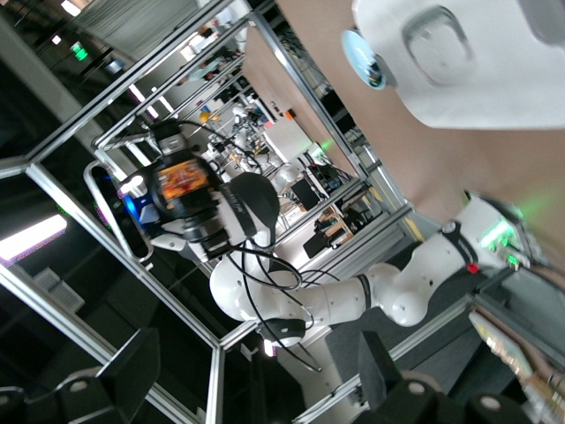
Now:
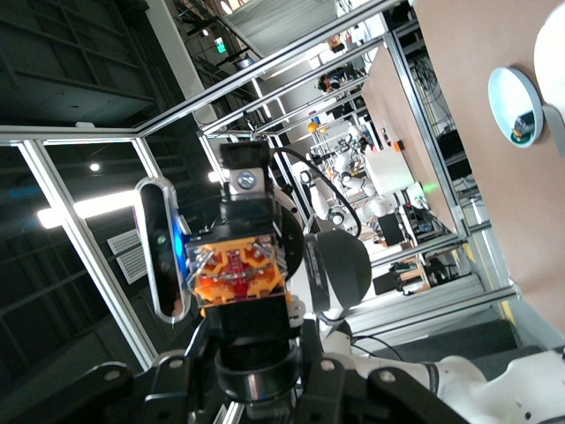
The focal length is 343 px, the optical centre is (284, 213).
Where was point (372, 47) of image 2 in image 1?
[241, 27]
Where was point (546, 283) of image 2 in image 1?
[427, 190]
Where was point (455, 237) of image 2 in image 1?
[357, 180]
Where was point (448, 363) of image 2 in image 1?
[372, 269]
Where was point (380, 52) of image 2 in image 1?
[249, 31]
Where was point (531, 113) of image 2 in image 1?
[375, 62]
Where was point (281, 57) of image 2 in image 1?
[156, 56]
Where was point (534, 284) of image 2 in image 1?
[420, 196]
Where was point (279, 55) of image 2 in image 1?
[154, 54]
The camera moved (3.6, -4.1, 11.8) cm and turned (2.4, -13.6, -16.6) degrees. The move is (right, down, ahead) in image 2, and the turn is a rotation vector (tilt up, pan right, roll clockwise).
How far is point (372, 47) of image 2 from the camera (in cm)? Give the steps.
Same point in image 1: (241, 27)
Lens distortion: small
Without the rotation = (241, 27) rotated by (-2.4, 13.6, 16.6) degrees = (375, 49)
Disparity in x = 375 − 372 = 3 px, too small to triangulate
Estimated depth ≈ 194.4 cm
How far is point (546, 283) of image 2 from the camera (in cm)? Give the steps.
Same point in image 1: (427, 190)
Lens distortion: small
Without the rotation = (427, 190) rotated by (-2.4, 13.6, 16.6) degrees = (533, 263)
Disparity in y = 263 − 283 = -20 px
Pixels from centre = 263 − 213 = 50 px
Depth = (focal length × move down − pixels from centre × move ahead) ÷ disparity = (343 × (-4.1) − 50 × 11.8) ÷ (-20) = (-1406.3 − 590) ÷ (-20) = -1996.3 ÷ (-20) = 99.8 cm
